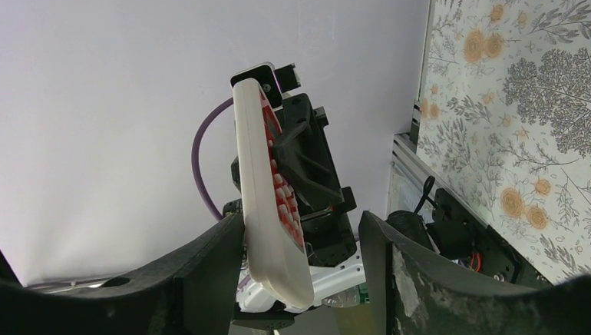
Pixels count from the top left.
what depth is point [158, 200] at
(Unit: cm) It's about 75.5 centimetres away.
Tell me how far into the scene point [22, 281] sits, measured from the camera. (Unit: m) The camera is 0.811 metres from point [22, 281].
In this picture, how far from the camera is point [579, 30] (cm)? The depth is 30.8 centimetres.
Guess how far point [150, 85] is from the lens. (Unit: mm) Point [150, 85] sits about 632 millimetres away.
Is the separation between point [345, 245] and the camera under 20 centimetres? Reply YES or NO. NO
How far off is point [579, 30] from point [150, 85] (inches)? About 24.8 inches, straight-line.
